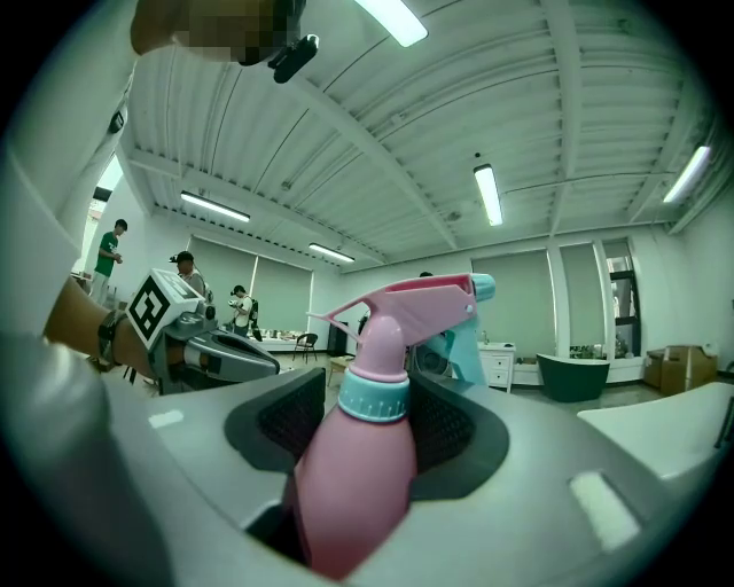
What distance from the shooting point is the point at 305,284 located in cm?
518.4

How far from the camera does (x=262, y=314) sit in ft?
14.074

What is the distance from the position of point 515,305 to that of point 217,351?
13.210ft

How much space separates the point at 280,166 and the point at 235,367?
2.598m

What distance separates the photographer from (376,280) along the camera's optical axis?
16.939 feet

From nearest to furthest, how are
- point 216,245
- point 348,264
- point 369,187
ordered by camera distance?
1. point 369,187
2. point 216,245
3. point 348,264

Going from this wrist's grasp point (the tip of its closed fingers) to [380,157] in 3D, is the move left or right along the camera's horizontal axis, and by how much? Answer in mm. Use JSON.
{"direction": "right", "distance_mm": 138}

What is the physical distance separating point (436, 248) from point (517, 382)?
3.190m

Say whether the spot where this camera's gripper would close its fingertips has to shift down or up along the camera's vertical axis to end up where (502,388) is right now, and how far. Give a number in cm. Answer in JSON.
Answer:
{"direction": "down", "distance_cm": 164.7}

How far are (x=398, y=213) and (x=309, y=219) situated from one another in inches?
65.92

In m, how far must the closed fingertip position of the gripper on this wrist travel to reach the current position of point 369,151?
1.979

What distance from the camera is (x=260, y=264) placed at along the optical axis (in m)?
4.334

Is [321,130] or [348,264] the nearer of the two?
[321,130]

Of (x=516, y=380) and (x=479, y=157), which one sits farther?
(x=516, y=380)

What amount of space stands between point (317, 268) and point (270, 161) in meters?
3.742

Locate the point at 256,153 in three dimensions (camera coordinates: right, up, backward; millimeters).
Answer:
(-1376, 1676, -1603)

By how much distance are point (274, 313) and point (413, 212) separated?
14.159ft

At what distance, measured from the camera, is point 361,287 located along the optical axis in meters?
5.523

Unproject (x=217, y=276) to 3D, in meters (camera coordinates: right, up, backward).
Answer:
(-3.765, 0.286, -3.554)

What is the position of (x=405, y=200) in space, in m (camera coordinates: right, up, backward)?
(0.581, 1.355, -2.465)

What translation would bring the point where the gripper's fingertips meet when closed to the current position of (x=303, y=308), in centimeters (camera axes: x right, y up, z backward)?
(-194.9, -57.9, -498.4)

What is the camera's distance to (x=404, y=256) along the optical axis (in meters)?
4.417

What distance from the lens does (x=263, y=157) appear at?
1690mm

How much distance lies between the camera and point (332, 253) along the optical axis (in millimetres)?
3851

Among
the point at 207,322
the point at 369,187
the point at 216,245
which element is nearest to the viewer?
the point at 207,322

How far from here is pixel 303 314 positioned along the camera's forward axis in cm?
508.6

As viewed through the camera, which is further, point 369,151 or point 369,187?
point 369,187
